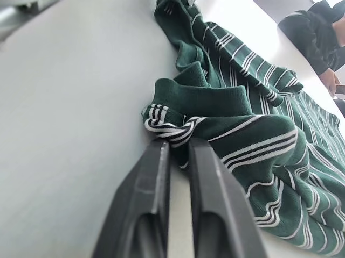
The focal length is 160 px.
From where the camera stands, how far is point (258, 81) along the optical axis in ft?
0.603

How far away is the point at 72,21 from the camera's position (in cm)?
11.7

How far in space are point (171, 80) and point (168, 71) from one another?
4.1cm

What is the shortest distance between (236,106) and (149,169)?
0.072 m

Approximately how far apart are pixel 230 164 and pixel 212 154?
0.112 ft

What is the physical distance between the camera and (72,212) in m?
0.072

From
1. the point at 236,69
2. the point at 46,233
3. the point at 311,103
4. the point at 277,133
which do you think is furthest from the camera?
the point at 311,103

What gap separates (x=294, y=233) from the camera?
0.382 feet

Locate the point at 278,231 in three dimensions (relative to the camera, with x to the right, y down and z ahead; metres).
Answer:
(0.074, 0.068, 0.116)

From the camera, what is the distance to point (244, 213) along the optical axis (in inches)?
2.11

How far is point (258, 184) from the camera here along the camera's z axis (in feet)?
0.338

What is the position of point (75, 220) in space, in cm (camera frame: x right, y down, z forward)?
(-4.4, 3.7, 7.2)

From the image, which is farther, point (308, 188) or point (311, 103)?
point (311, 103)

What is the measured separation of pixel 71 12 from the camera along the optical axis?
0.120 metres

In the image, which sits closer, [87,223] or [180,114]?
[87,223]

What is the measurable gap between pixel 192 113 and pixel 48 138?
0.080 metres

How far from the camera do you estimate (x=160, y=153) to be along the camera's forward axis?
75 mm
